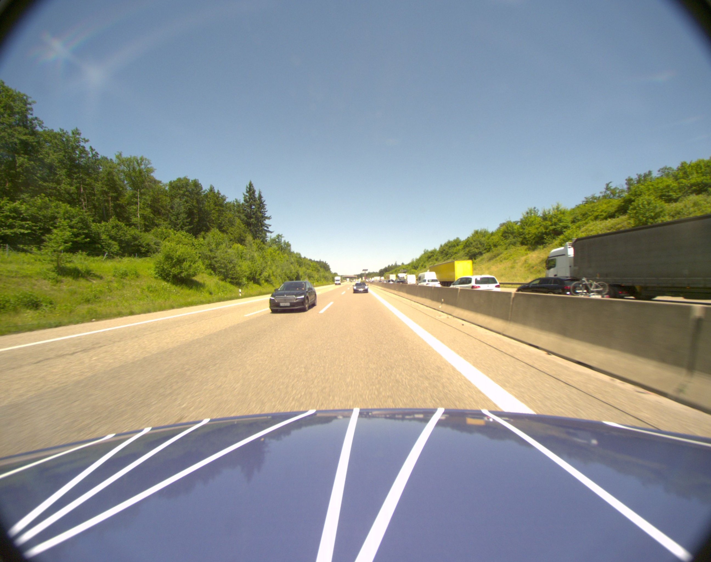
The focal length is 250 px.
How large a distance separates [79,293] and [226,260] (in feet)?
65.3

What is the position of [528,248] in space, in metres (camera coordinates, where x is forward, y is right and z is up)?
(49.34, 33.98, 6.97)

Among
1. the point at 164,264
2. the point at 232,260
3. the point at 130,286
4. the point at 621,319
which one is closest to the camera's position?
the point at 621,319

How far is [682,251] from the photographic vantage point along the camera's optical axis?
11.2 metres

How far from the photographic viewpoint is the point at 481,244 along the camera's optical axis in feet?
225

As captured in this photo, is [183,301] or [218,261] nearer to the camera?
[183,301]

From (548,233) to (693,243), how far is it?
41.1 meters

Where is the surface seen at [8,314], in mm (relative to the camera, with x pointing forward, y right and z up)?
(11467, -15978, -1406)

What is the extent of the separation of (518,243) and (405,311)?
178 ft

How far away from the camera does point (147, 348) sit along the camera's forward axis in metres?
6.86

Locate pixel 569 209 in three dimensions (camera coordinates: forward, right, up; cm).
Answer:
(4733, 4026, 1399)

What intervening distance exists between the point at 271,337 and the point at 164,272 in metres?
23.6

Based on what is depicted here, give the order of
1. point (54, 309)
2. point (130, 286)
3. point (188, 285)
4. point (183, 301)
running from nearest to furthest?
point (54, 309), point (130, 286), point (183, 301), point (188, 285)

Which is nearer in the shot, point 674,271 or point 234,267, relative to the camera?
point 674,271

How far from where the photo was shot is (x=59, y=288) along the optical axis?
49.3ft

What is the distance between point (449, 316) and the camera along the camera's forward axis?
10199 mm

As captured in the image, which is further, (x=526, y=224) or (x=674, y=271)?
(x=526, y=224)

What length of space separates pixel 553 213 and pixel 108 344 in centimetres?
5884

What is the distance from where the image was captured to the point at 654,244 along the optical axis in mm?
12283

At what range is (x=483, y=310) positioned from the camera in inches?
309

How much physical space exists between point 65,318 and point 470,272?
3954cm

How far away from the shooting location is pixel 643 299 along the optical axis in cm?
1500

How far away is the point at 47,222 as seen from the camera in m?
22.1
